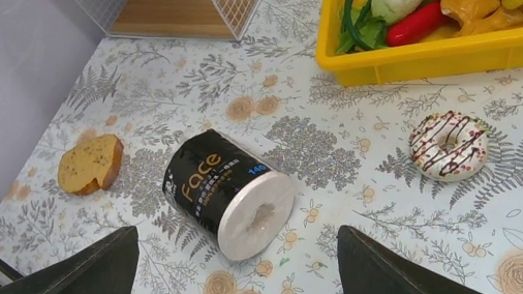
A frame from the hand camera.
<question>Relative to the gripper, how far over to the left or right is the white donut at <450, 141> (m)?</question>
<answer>0.197 meters to the right.</answer>
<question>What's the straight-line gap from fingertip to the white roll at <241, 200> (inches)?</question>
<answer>8.6 inches.</answer>
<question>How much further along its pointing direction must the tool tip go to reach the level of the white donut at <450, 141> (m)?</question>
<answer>0.194 meters.</answer>
